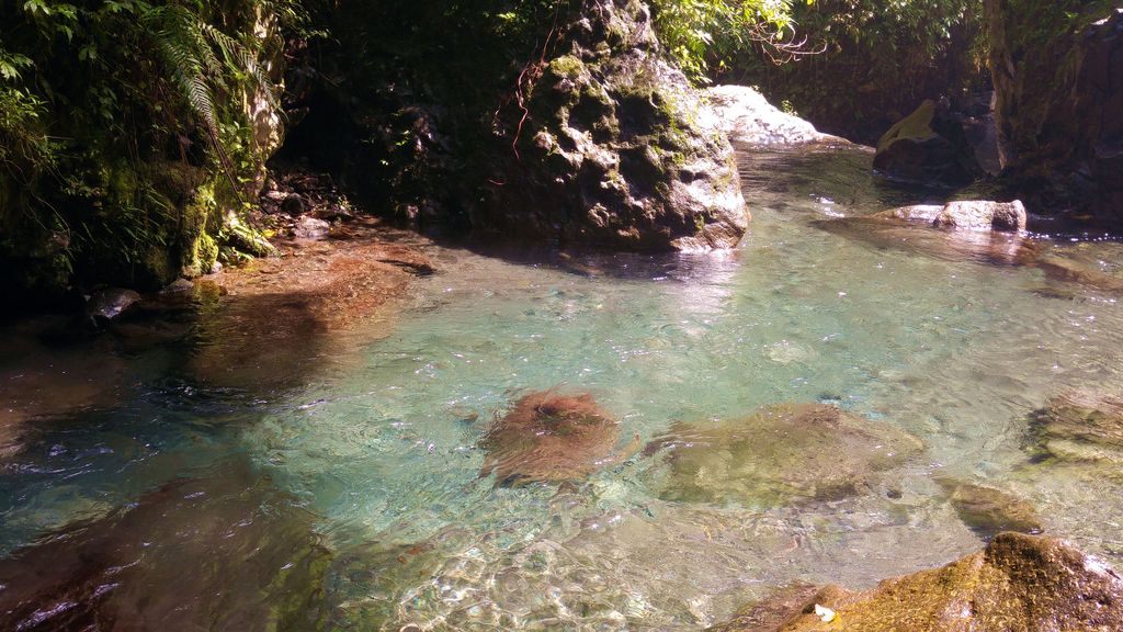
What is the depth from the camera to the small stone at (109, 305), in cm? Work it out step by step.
Opposite edges: (88, 318), (134, 290)
Real size parallel to the image plane: about 34.6 cm
Size in pixels = sqrt((134 - 88)^2 + (318 - 290)^2) = 54 px
Focal length: about 770 px
Distance from the camera = focal length * real size / size in pixels = 770 * 34.6 / 54 = 493.4 cm
